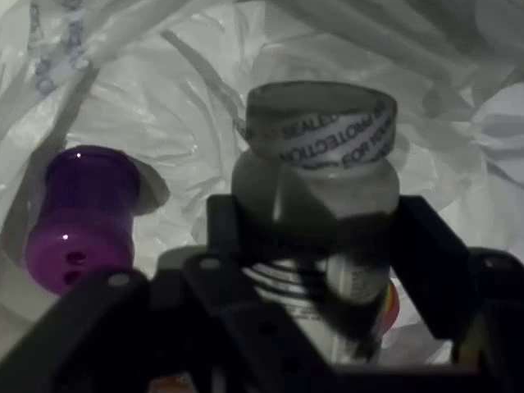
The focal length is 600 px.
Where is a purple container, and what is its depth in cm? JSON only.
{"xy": [79, 242], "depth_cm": 24.2}
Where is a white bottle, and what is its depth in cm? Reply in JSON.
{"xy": [313, 178], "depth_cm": 14.6}
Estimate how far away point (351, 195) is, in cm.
14.5
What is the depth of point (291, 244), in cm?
14.9
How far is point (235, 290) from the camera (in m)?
0.115
